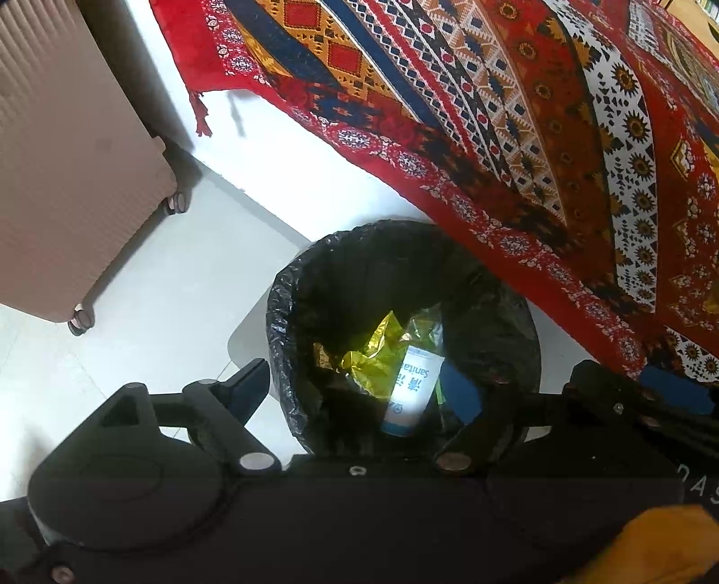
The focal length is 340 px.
- Report the depth value at point [241, 215]. Use inches. No need to be exact. Tell me briefly.
- In camera coordinates, point [241, 215] has a depth of 31 inches.
- what depth is point [587, 220] at
Use inches. No need to be exact. Tell me briefly.
- From the viewpoint of this photo, point [587, 220] is 7 inches away.
- What's the distance to point [151, 263] from the camera position? Use inches. No need to be exact. Tell me briefly.
- Seen from the camera, point [151, 263] lies at a depth of 29 inches.
- Judging from the image, how far is point [151, 263] from point [400, 132]? Use inches. No need to be exact. Tell me briefly.
- Point [151, 263] and point [400, 132] sit about 29 inches from each other.
